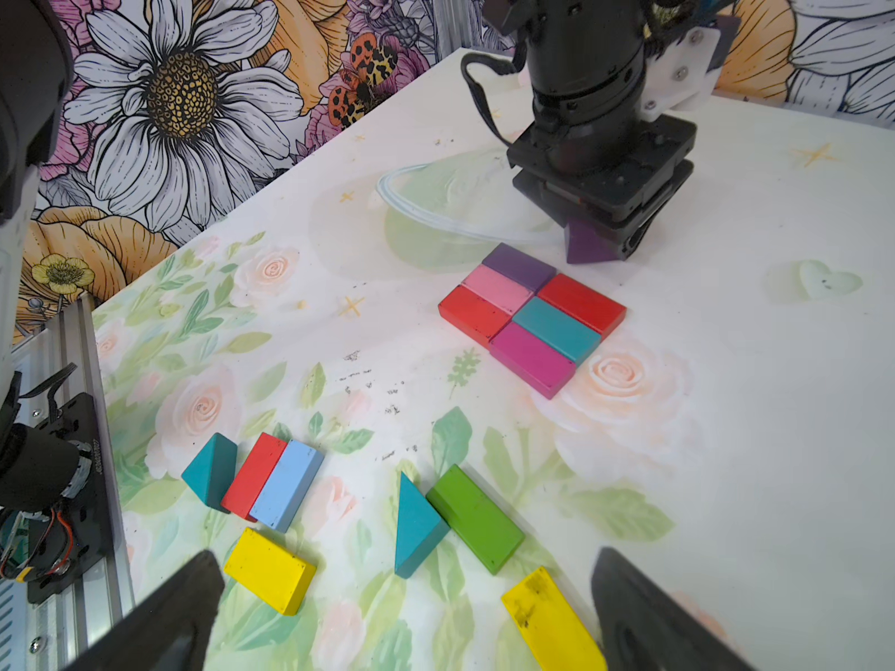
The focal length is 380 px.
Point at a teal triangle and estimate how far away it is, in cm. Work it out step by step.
Location: (418, 528)
Endpoints: (397, 525), (450, 528)
Span in pixels = √((450 − 397)² + (528 − 525)²) = 53 px
True span ≈ 3.4 cm
Depth = focal length × true span ÷ span in pixels = 380 × 3.4 ÷ 53 = 24.4 cm
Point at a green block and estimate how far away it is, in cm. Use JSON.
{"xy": [475, 519], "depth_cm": 23.6}
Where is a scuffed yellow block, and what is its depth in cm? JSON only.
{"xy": [552, 628], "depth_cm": 19.7}
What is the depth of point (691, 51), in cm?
23.4
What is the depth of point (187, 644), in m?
0.08
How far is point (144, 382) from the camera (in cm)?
41.7
